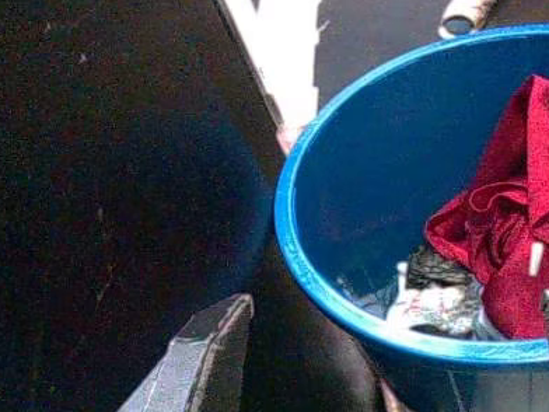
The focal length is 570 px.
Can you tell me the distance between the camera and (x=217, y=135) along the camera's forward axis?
0.375 meters

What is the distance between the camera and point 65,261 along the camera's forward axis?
204 mm

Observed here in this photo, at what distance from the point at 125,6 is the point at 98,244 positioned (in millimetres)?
132

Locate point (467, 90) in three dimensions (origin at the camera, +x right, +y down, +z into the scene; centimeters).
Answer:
(17.3, -10.3, 51.3)

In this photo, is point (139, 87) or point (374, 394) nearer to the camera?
point (139, 87)

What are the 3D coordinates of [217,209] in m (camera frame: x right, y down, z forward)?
(-0.033, 0.003, 0.347)

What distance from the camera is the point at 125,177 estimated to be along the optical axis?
0.841ft

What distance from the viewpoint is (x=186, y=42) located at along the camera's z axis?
0.363 meters

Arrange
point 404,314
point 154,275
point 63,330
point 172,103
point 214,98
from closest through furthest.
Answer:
point 63,330 < point 154,275 < point 172,103 < point 214,98 < point 404,314

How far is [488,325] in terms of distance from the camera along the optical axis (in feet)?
1.482

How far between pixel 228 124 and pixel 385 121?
0.177 m

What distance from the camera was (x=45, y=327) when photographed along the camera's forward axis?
0.610ft

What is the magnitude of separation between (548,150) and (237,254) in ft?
0.802

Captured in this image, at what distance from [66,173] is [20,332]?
0.065m

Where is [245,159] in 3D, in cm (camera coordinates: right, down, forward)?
(-2.0, -3.2, 41.1)

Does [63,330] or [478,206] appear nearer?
[63,330]

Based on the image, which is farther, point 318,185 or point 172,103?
point 318,185

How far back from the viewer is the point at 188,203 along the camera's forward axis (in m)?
0.312

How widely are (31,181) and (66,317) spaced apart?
0.046 metres

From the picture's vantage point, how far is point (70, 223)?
21.2 centimetres

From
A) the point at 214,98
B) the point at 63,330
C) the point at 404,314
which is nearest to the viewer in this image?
the point at 63,330

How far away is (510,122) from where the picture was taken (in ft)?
1.530
